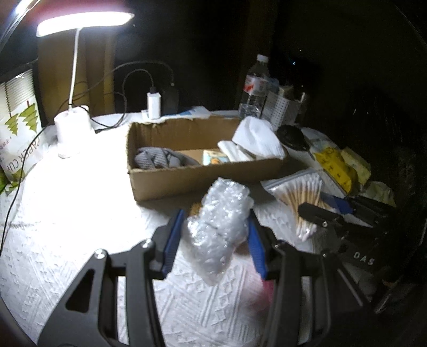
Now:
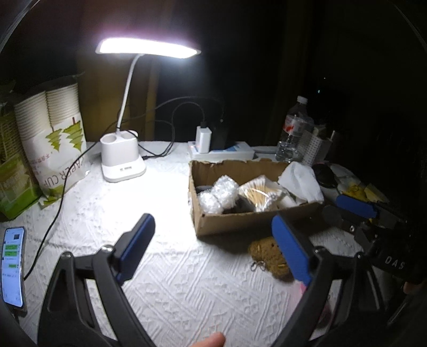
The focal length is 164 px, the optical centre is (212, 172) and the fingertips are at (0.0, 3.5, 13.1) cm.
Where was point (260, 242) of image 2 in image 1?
[202, 204]
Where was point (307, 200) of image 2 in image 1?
[263, 155]
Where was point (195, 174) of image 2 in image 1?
[138, 137]
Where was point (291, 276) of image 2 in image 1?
[247, 248]
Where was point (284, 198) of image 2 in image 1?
[237, 155]
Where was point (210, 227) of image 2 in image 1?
[142, 187]
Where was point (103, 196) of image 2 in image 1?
[56, 172]
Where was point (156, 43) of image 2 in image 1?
[90, 14]
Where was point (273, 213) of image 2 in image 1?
[216, 168]
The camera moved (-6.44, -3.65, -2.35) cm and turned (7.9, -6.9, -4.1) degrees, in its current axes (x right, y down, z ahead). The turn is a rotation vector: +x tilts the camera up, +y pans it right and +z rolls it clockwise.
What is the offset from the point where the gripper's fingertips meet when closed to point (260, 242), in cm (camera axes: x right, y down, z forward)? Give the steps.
Same point in image 1: (202, 204)
Lens distortion: too large to triangulate
Depth by eye ≈ 22.2 cm
Right of the camera ≈ 7.3 cm
Down from the camera ≈ 10.6 cm
Offset = (right, down, depth) - fingertips = (7.3, 10.6, 22.2) - (0.0, 3.5, 13.1) = (7.3, 7.1, 9.1) cm
Between the fingers? no
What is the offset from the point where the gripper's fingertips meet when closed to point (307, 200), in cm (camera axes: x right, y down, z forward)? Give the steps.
Same point in image 1: (263, 155)
Lens distortion: too large to triangulate
Depth by eye ≈ 26.1 cm
Right of the camera ≈ 17.5 cm
Down from the camera ≈ 5.1 cm
Offset = (right, down, depth) - fingertips = (17.5, 5.1, 26.1) - (0.0, 3.5, 13.1) = (17.5, 1.6, 13.0) cm
Between the fingers? no
